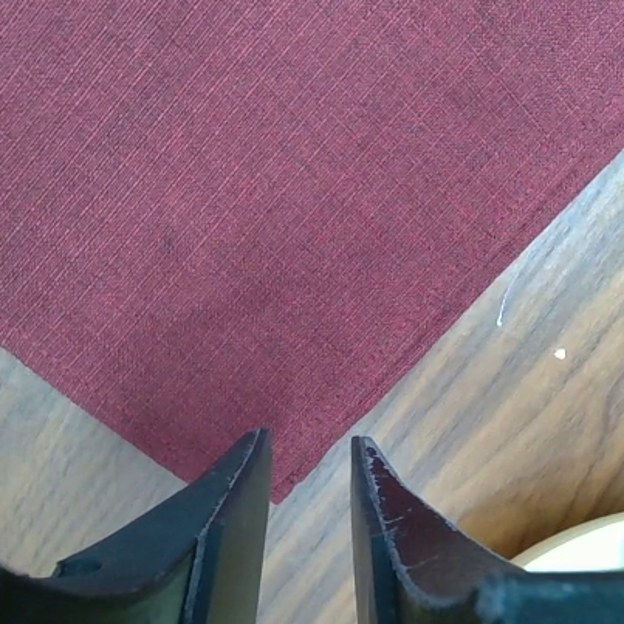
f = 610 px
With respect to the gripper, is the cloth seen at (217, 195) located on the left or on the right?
left
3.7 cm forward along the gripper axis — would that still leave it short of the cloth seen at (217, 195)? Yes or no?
yes
